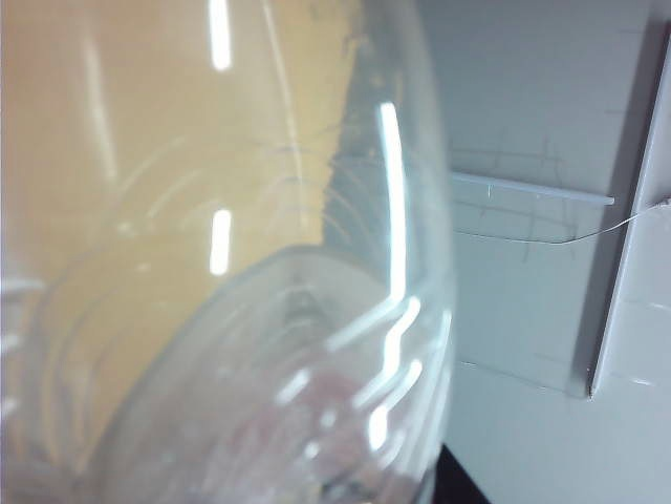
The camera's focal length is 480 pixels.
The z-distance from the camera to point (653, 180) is 1.47 m.
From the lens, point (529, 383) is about 1.59 m away.
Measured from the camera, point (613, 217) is 1.53 m away.
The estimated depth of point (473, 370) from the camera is 1.62 m.
